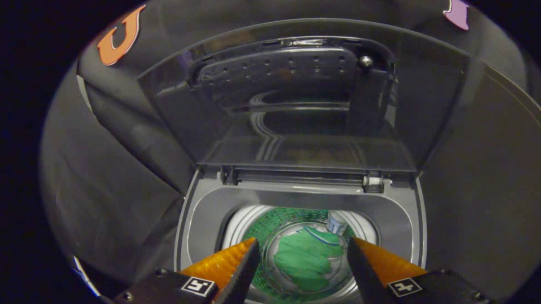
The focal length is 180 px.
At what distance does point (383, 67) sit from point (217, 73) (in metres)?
0.15

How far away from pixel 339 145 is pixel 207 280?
18.8 centimetres

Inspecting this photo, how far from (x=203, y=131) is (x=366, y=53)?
201 millimetres

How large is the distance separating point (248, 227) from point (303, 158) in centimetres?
16.9

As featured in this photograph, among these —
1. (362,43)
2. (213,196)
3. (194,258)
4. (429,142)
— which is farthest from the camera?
(213,196)

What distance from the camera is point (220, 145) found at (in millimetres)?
234

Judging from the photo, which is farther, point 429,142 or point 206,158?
point 206,158

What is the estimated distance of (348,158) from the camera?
0.649 ft

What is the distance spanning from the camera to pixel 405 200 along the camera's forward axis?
0.550 ft

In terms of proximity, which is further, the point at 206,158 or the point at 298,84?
the point at 206,158

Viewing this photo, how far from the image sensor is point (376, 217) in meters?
0.21

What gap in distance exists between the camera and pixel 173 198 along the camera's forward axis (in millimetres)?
971

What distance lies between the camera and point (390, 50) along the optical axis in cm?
9.6

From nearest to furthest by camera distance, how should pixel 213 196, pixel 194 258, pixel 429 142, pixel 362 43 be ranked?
pixel 362 43 < pixel 429 142 < pixel 194 258 < pixel 213 196

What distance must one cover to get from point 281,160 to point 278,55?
14.5 cm

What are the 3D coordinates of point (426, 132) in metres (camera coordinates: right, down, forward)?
(0.158, -0.030, 0.133)

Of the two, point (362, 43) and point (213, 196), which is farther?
point (213, 196)

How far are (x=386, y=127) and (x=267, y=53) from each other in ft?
0.45

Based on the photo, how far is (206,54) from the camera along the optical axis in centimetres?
13.7

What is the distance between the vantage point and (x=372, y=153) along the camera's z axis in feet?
0.60

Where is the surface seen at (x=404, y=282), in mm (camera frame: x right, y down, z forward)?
(64, 75, 46)

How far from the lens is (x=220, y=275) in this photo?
8.0cm

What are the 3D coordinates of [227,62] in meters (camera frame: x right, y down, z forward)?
(-0.044, -0.094, 0.141)
